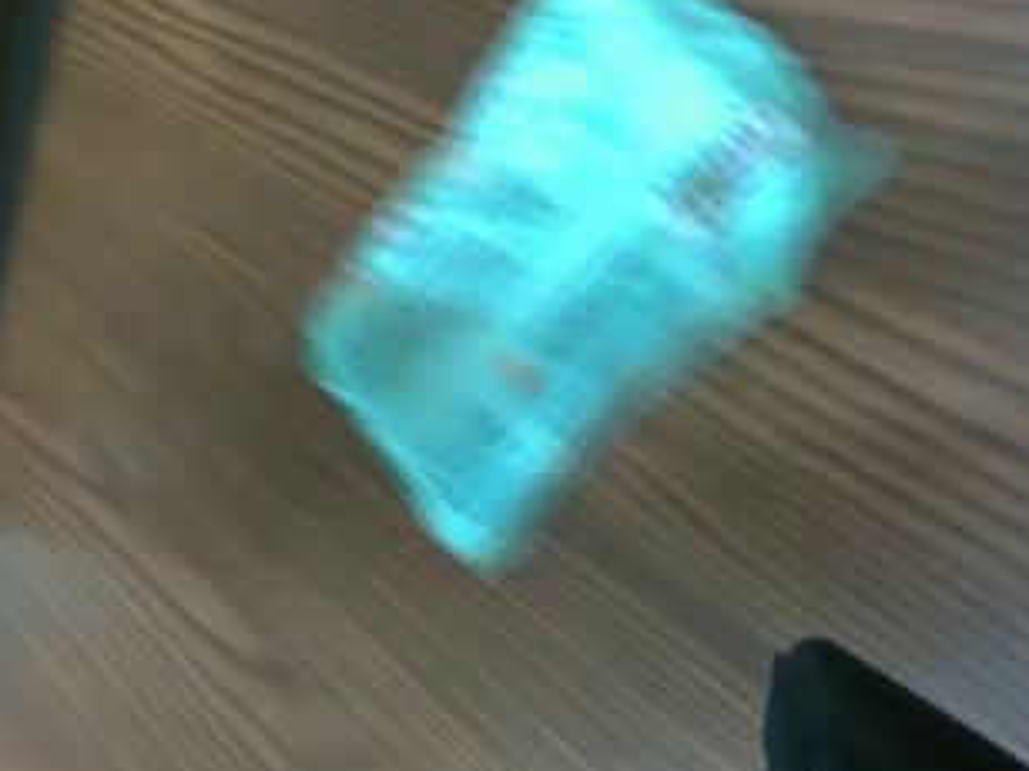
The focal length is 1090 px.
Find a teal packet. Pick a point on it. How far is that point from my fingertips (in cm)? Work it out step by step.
Where the fingertips would meet: at (360, 693), depth ≈ 9.5 cm
Teal packet: at (598, 229), depth ≈ 22.0 cm
Forward = object depth - fingertip depth = 22.0 - 9.5 = 12.5 cm
Right of the fingertips ≈ 4.8 cm
Down from the fingertips ≈ -4.8 cm
Straight-line distance = √(forward² + right² + down²) = √(12.5² + 4.8² + (-4.8)²) = 14.2 cm
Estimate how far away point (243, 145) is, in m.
0.322
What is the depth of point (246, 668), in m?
0.319
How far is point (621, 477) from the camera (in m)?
0.239
